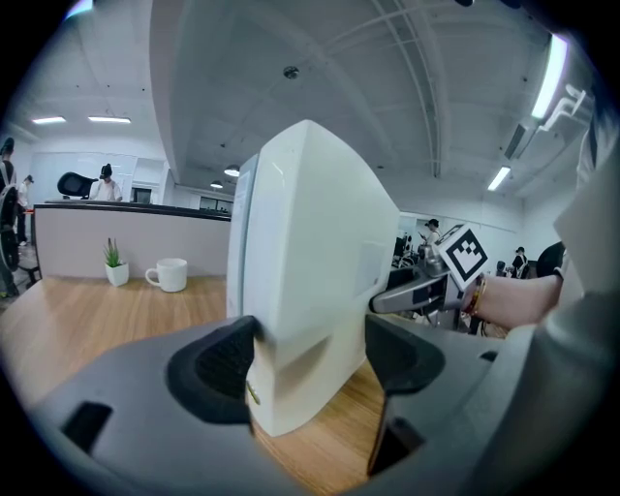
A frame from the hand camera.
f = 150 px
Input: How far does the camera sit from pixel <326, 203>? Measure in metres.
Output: 0.082
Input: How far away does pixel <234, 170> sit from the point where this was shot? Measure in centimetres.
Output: 320.1
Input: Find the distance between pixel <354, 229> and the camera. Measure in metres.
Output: 0.103
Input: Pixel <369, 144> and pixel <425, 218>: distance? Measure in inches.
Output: 125.4
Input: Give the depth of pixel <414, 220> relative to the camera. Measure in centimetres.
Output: 460.0
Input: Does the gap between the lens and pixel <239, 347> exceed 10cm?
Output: no
